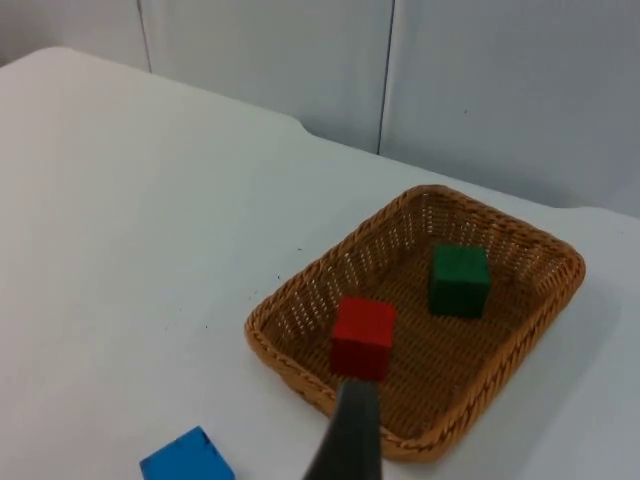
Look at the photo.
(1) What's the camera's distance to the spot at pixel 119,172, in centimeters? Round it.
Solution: Roughly 78 cm
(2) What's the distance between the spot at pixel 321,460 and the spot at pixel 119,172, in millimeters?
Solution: Roughly 749 mm
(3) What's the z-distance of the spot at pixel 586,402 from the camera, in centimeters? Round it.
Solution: Roughly 54 cm
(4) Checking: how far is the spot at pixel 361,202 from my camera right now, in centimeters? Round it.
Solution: Roughly 74 cm
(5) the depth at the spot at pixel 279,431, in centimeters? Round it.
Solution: Roughly 51 cm
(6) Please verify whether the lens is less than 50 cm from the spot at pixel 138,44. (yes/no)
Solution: No
